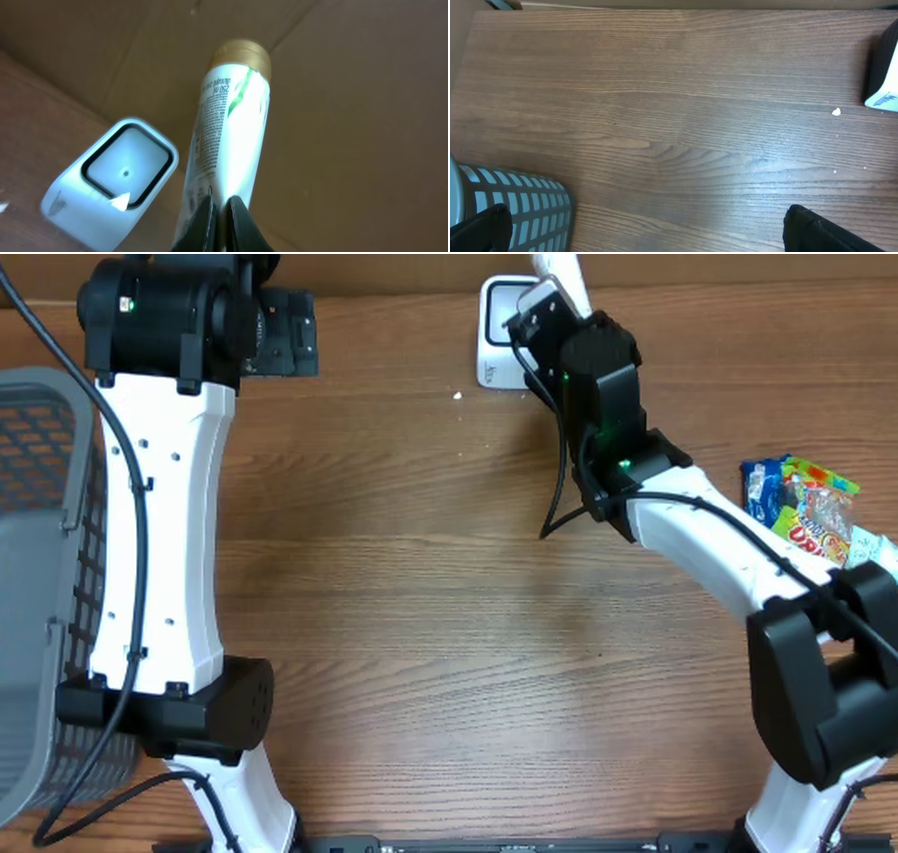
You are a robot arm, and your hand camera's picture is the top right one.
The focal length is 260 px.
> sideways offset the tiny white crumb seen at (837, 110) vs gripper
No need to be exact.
right by 29 cm
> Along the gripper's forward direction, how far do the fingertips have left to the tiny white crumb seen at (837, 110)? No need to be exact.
roughly 29 cm
